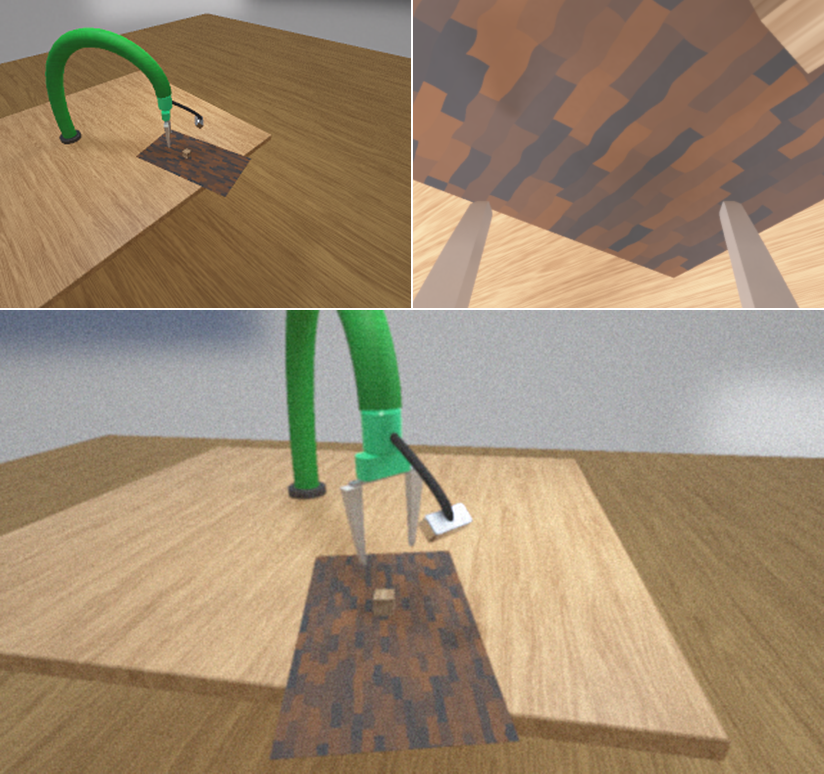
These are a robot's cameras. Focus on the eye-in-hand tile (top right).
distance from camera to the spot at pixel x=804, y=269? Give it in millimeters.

roughly 264 millimeters

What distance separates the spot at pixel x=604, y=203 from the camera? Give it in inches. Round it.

roughly 8 inches

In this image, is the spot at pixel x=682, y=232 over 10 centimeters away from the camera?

yes

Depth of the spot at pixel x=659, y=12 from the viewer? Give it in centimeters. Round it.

roughly 13 centimeters

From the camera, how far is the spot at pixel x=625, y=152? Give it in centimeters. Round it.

roughly 18 centimeters

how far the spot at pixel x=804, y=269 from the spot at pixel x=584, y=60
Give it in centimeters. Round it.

roughly 22 centimeters

